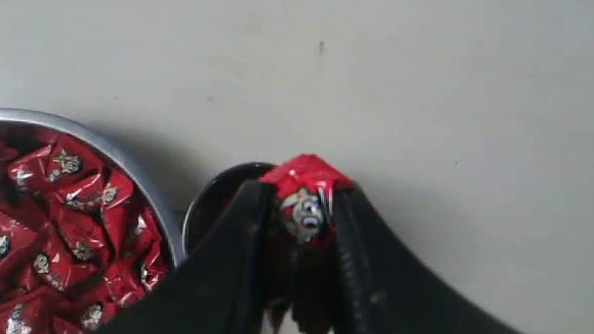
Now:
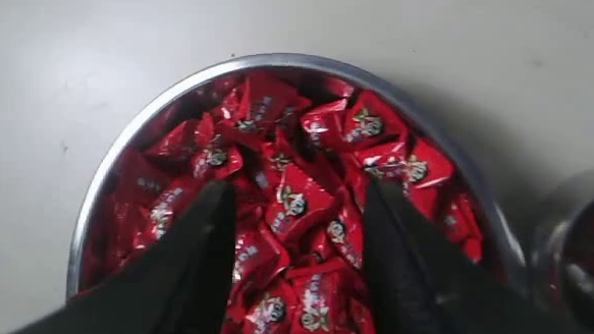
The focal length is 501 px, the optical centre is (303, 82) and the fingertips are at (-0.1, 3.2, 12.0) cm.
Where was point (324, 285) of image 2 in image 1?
[26, 311]
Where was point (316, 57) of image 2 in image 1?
[18, 110]
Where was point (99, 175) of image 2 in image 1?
out of view
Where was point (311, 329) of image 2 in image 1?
out of view
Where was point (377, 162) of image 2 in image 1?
[78, 195]
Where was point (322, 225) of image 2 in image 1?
[29, 261]
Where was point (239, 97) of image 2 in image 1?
out of view
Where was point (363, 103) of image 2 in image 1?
[61, 145]
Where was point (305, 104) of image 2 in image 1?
[12, 154]
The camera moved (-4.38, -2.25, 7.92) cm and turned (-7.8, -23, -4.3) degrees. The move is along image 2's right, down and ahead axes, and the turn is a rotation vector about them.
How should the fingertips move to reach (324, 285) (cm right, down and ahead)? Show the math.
In image 1: (26, 311)
Lens distortion: small
Without the rotation = (26, 311) rotated by (7.8, 23, 4.3) degrees = (247, 200)
Parallax in y = 200 - 285 = -85 px
Pixels from centre = 200 - 82 = 118 px
Depth = (focal length * move down - pixels from centre * move ahead) / parallax = (501 * (-2.25) - 118 * 7.92) / (-85) = (-1127.25 - 934.56) / (-85) = -2061.81 / (-85) = 24.3 cm
Right of the camera = (x - centre x) * depth / focal length = (324 - 303) * 24.3 / 501 = 1.0 cm
Down from the camera = (y - centre y) * depth / focal length = (285 - 82) * 24.3 / 501 = 9.8 cm
From the fingertips = (right, down, depth) - fingertips = (1.0, 9.8, 24.3) - (-0.1, 3.2, 12.0) = (1.1, 6.6, 12.3) cm
Is that point where the fingertips would close? no
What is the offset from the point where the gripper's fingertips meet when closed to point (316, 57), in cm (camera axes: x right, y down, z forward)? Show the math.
In image 1: (18, 110)
Lens distortion: small
Without the rotation = (18, 110) rotated by (7.8, 23, 4.3) degrees = (246, 30)
Parallax in x = 246 - 316 = -70 px
Pixels from centre = 246 - 303 = -57 px
Depth = (focal length * move right - pixels from centre * move ahead) / parallax = (501 * (-4.38) - (-57) * 7.92) / (-70) = (-2194.38 - (-451.44)) / (-70) = -1742.94 / (-70) = 24.9 cm
Right of the camera = (x - centre x) * depth / focal length = (316 - 303) * 24.9 / 501 = 0.6 cm
Down from the camera = (y - centre y) * depth / focal length = (57 - 82) * 24.9 / 501 = -1.2 cm
From the fingertips = (right, down, depth) - fingertips = (0.6, -1.2, 24.9) - (-0.1, 3.2, 12.0) = (0.7, -4.4, 12.9) cm
Is that point where the fingertips would close? no
